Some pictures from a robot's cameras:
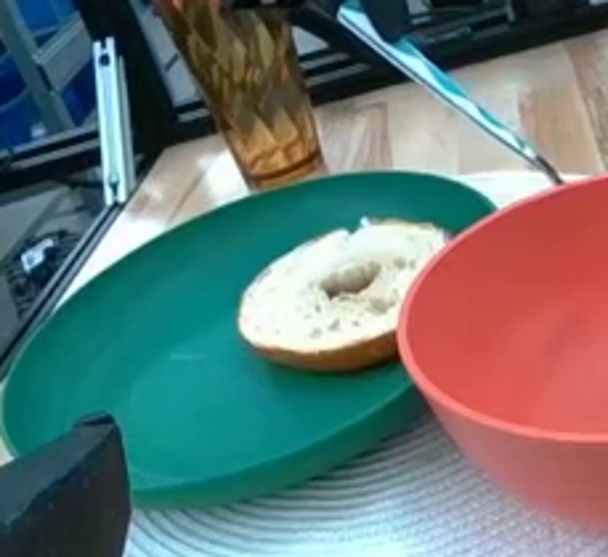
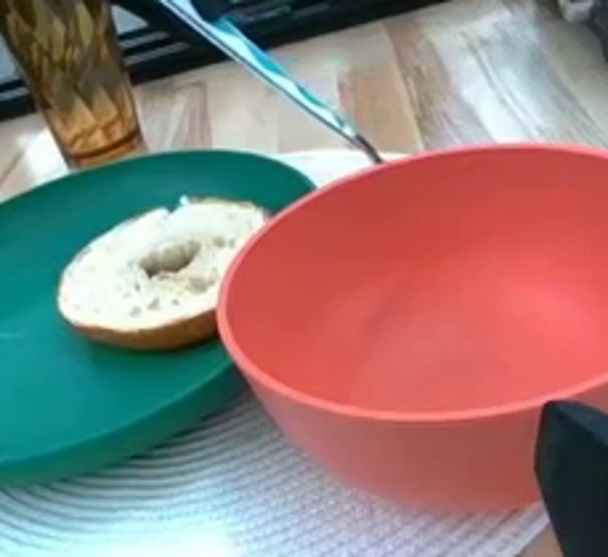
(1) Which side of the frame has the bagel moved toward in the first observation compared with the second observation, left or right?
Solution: Right.
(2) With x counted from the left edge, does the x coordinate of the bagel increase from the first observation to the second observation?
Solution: No.
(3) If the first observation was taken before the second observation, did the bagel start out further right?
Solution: Yes.
